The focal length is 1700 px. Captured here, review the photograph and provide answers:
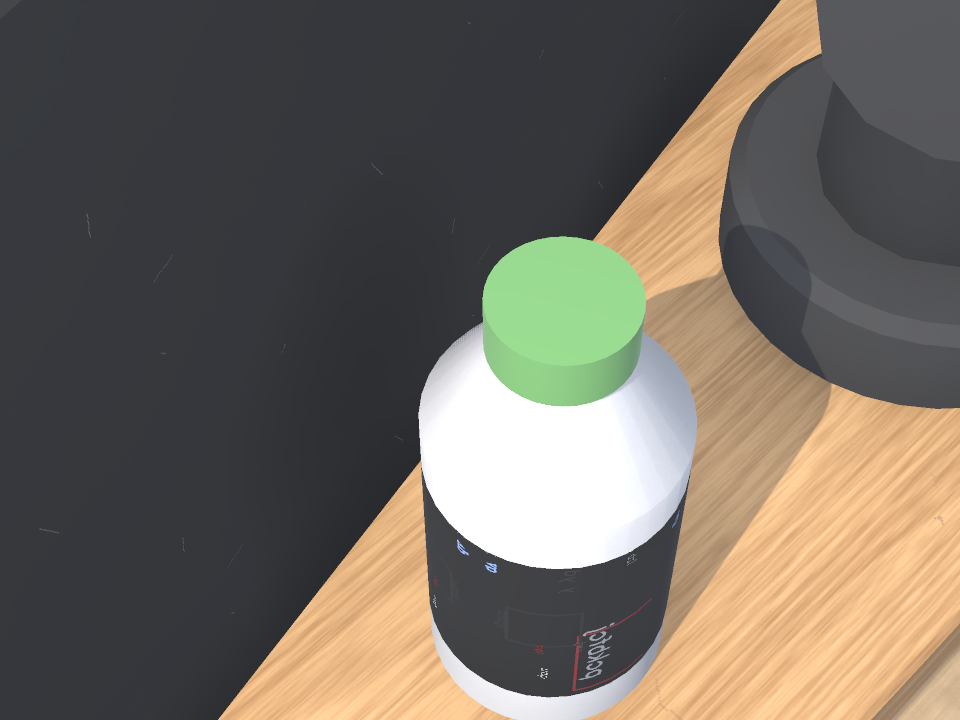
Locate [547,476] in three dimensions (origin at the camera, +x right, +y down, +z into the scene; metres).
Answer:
(0.013, 0.022, 0.322)

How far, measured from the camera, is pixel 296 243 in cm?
32.3

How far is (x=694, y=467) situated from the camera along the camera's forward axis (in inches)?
17.29

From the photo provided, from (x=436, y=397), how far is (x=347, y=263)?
3.4cm

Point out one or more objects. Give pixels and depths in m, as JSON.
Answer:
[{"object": "bottle", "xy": [554, 485], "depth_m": 0.323}]

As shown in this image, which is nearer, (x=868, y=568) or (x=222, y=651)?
(x=222, y=651)

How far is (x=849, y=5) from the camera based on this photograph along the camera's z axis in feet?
1.165

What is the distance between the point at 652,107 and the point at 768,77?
0.062m

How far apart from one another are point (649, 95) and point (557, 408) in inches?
6.94

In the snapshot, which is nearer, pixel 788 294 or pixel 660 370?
pixel 660 370

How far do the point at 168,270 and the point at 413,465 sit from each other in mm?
161

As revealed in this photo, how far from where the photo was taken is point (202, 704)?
0.387 meters

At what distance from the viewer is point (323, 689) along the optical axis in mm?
403

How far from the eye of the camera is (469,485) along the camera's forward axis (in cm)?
32.9

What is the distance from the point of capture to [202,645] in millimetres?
371

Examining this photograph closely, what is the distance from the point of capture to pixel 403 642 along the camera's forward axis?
1.347 ft

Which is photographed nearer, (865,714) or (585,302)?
(585,302)

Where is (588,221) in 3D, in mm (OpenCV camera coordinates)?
(30, -38, 472)
